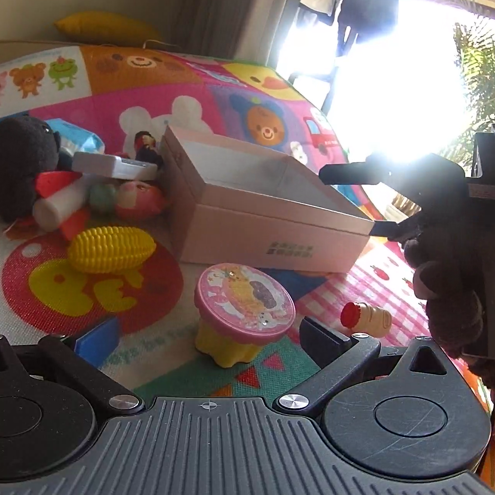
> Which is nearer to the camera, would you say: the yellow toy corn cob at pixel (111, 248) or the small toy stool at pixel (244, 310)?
Looks like the small toy stool.
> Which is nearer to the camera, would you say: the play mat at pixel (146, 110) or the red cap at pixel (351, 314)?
Looks like the red cap.
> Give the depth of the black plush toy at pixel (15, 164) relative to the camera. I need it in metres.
Looks like 0.172 metres.
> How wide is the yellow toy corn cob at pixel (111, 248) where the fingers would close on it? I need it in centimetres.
roughly 3.2 centimetres
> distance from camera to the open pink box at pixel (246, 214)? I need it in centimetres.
Roughly 21.6 centimetres.
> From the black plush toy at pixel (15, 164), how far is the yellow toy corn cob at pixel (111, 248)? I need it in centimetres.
approx 10.2 centimetres
